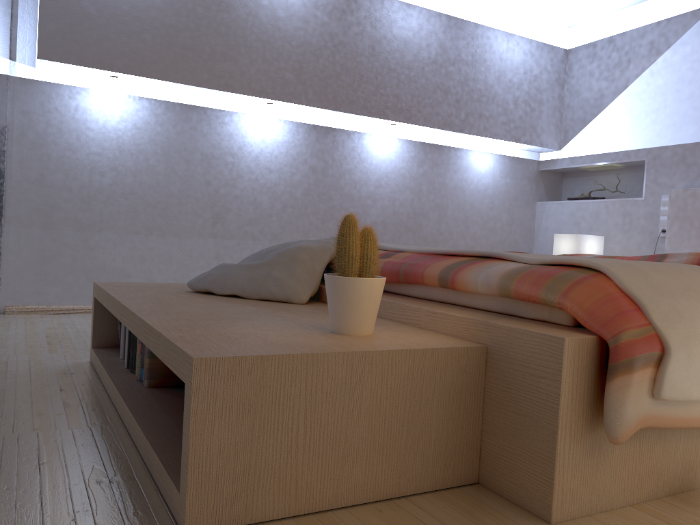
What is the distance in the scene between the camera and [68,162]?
3.47m

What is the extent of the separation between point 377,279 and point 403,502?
18.3 inches

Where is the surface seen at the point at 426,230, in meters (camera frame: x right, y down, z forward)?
(0.59, -0.25, 4.70)

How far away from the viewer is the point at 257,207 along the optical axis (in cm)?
403

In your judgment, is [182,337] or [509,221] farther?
[509,221]

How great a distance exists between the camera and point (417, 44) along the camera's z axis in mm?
4300

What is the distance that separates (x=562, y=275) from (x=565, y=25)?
4.33 m

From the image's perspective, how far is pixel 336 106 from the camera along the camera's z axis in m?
4.02

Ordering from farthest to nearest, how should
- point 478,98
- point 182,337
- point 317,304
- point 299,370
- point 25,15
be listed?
point 478,98, point 25,15, point 317,304, point 182,337, point 299,370

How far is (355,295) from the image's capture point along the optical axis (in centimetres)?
134

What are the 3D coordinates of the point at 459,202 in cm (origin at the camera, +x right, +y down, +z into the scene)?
(88, -48, 485)

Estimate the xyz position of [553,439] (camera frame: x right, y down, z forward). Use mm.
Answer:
(387, 336, 1154)

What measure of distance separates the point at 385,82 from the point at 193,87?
1.34 m

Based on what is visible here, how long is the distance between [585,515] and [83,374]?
1.67 meters

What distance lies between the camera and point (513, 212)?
16.8ft

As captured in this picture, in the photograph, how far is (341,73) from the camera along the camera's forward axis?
4027mm

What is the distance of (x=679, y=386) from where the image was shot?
1.20 m

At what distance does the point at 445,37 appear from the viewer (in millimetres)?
4414

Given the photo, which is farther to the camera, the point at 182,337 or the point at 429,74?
the point at 429,74

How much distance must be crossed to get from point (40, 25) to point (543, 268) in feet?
9.81

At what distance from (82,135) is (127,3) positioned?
2.56 ft

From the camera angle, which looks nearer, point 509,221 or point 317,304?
point 317,304

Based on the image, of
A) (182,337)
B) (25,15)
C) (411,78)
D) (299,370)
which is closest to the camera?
(299,370)
